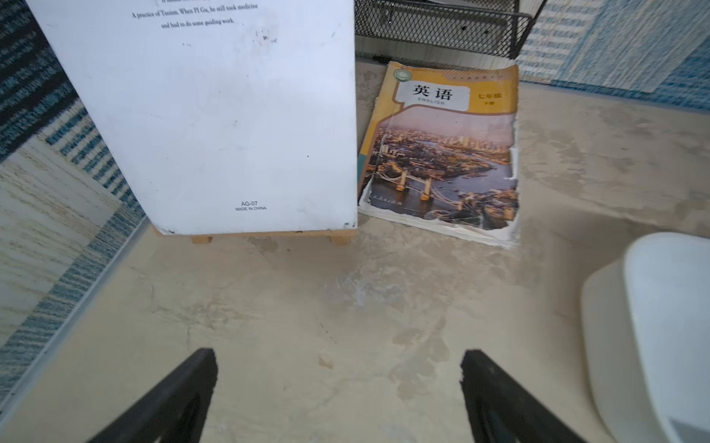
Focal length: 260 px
Measured from the camera, pixel (215, 313) is 234 millimetres away.
Looking at pixel (627, 92) and pixel (344, 22), the camera sits closer to pixel (344, 22).
The z-distance from the camera to pixel (96, 378) is 208 millimetres.
Seen from the camera, of pixel (273, 358) and pixel (640, 99) the further one is pixel (640, 99).
Relative to the camera, pixel (330, 146) sits at a depth of 173 millimetres.
